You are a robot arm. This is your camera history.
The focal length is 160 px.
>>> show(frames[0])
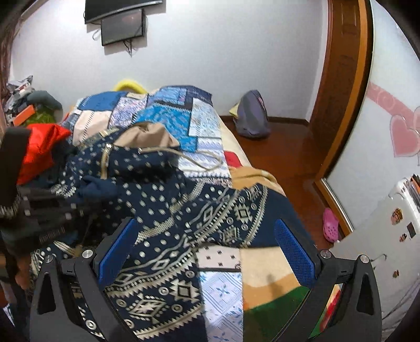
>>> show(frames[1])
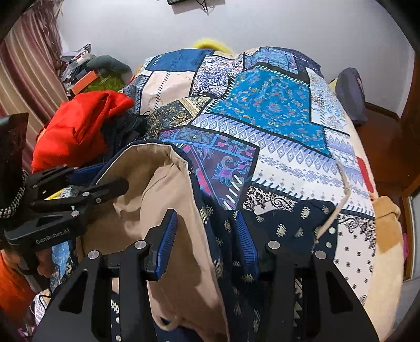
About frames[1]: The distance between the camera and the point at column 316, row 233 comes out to 13 cm.
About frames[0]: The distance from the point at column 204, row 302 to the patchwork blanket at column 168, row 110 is 61 cm.
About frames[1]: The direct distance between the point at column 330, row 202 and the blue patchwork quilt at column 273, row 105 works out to 28 cm.
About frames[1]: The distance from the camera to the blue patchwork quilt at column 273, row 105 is 34 cm.
